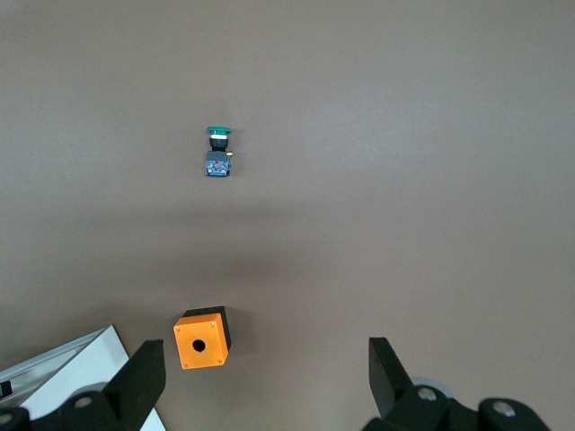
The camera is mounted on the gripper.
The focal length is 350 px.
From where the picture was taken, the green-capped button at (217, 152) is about 54.9cm away.
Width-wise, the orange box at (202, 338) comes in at 8.2cm.
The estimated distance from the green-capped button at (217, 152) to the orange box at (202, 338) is 30.3cm.
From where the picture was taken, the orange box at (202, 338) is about 56.4cm away.
